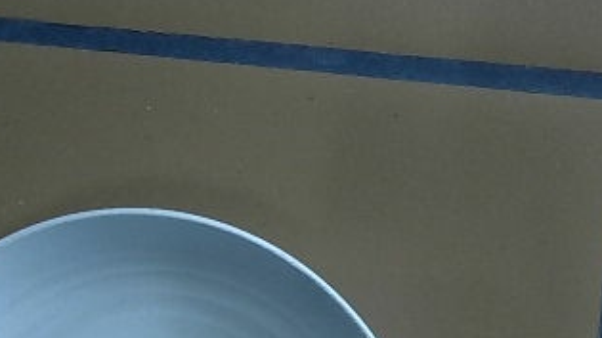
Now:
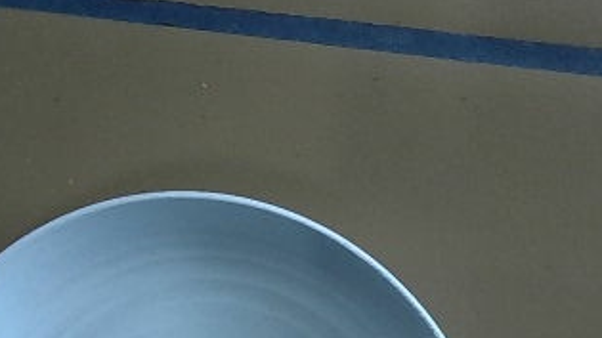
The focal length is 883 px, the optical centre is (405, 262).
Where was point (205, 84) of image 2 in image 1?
[149, 107]
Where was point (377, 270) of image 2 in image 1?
[313, 279]
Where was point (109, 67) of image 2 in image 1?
[57, 92]
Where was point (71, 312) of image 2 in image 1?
[22, 327]
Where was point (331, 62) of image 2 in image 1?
[269, 83]
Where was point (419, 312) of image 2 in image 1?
[354, 318]
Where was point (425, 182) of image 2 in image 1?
[360, 195]
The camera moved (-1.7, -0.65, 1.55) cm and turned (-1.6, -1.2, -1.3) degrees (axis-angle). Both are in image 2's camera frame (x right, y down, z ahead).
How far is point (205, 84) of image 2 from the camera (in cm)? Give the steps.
In image 1: (149, 107)
Lens distortion: small
With the camera's turn undone = (149, 107) rotated by (1.6, 1.2, 1.3) degrees = (171, 77)
Parallax in x = 171 - 205 = -34 px
Pixels from centre = 171 - 405 = -234 px
Depth = (focal length * move right - pixels from centre * move ahead) / parallax = (883 * (-1.7) - (-234) * 1.55) / (-34) = (-1501.1 - (-362.7)) / (-34) = -1138.4 / (-34) = 33.5 cm
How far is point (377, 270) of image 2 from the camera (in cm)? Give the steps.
In image 1: (313, 279)
Lens distortion: small
With the camera's turn undone = (313, 279) rotated by (1.6, 1.2, 1.3) degrees = (332, 252)
Parallax in x = 332 - 377 = -45 px
Pixels from centre = 332 - 405 = -73 px
Depth = (focal length * move right - pixels from centre * move ahead) / parallax = (883 * (-1.7) - (-73) * 1.55) / (-45) = (-1501.1 - (-113.15)) / (-45) = -1387.95 / (-45) = 30.8 cm
